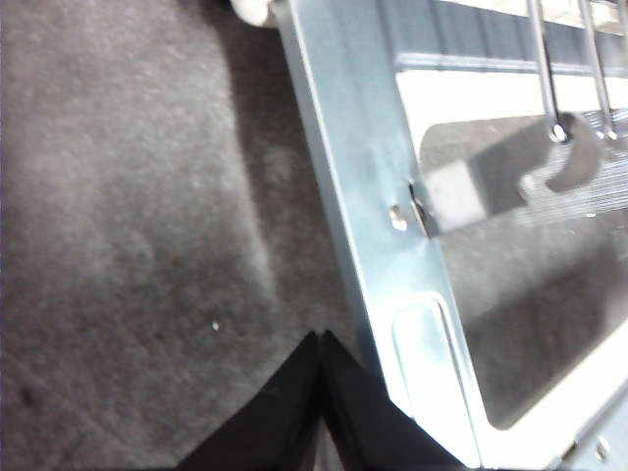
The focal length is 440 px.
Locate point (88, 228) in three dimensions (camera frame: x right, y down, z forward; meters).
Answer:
(-0.056, -0.002, 0.109)

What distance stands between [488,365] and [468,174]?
79mm

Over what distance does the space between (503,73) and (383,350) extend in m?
0.151

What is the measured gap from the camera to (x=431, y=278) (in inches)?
4.69

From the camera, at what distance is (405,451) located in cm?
6.7

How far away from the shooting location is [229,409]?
12.3cm

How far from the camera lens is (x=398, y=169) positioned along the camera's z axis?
0.119m

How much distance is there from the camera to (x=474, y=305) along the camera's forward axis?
0.186 meters

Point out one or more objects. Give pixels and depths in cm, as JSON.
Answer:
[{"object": "open door", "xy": [364, 197], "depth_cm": 10.9}, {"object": "grey tabletop", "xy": [128, 225], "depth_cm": 11.4}]

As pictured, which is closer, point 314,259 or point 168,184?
point 168,184

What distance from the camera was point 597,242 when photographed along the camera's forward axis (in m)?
0.265

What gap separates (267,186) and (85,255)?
5.5cm

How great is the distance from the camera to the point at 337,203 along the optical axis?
0.346 ft

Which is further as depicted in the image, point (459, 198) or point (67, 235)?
point (459, 198)

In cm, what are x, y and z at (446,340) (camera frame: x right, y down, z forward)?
(3.3, 2.8, 11.8)

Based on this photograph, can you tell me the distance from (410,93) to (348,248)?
79 millimetres

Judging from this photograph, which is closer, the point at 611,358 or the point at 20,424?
the point at 20,424

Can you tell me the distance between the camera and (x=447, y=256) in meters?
0.180
